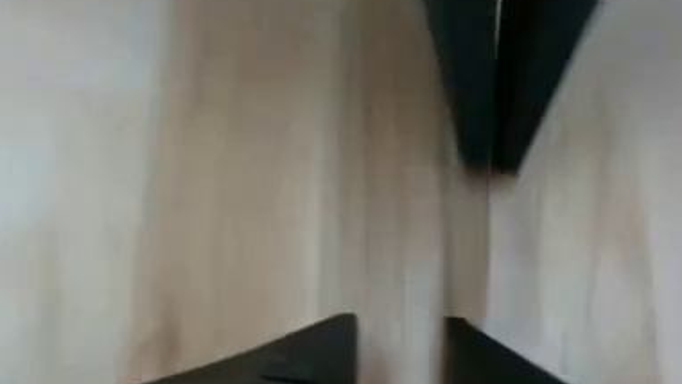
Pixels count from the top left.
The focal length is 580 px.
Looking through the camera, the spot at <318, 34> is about 0.163 m away.
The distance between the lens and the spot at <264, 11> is 0.164 m.
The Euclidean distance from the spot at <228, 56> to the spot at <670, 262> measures 0.128 m.
